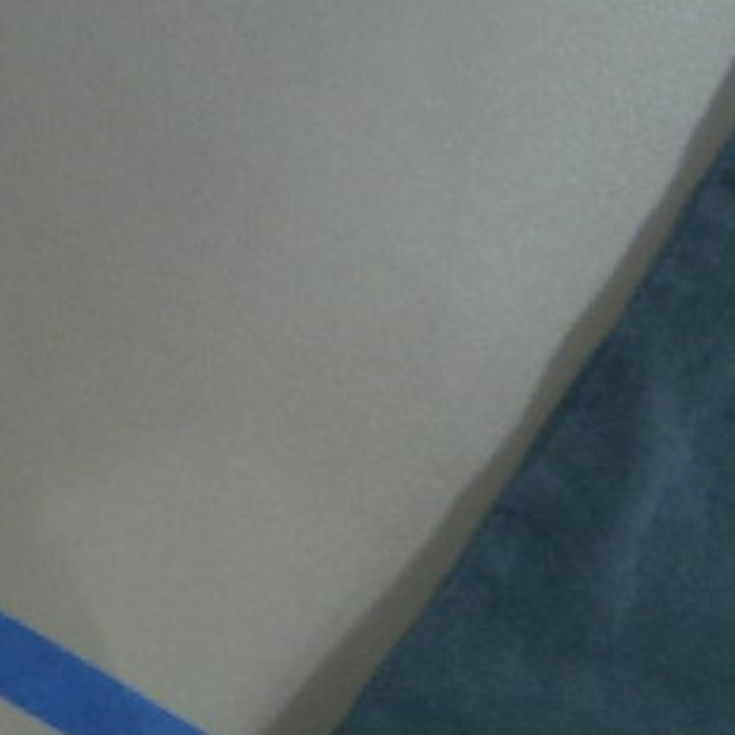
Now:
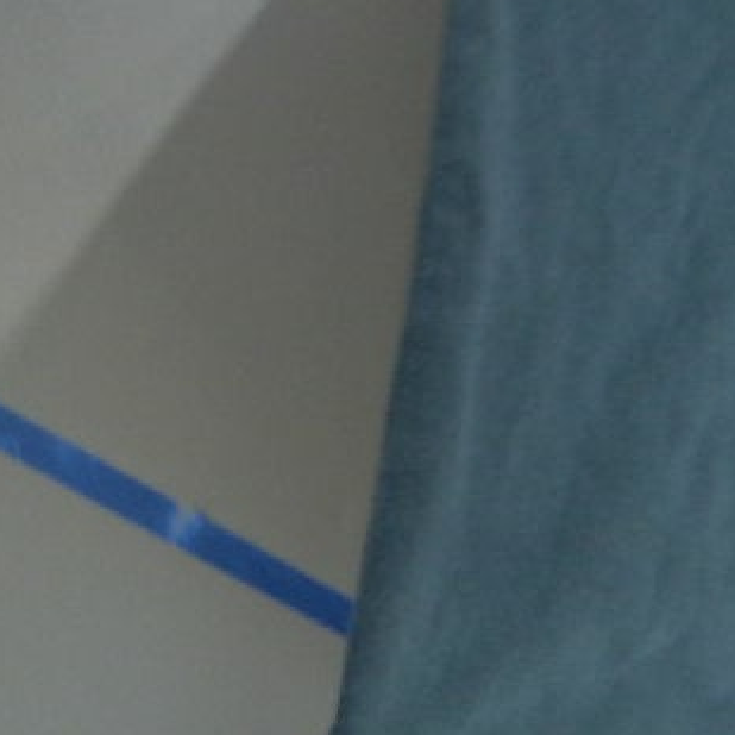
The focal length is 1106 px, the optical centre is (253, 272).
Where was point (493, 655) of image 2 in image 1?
out of view
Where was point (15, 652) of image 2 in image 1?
out of view
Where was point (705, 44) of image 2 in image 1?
out of view
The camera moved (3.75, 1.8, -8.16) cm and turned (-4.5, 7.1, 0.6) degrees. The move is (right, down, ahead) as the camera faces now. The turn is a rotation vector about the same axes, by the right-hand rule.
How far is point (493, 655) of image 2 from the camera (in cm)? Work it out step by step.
Match in image 1: out of view, so can't triangulate
Depth ≈ 23.4 cm
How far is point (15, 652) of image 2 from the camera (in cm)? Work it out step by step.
Match in image 1: out of view, so can't triangulate
Depth ≈ 24.9 cm
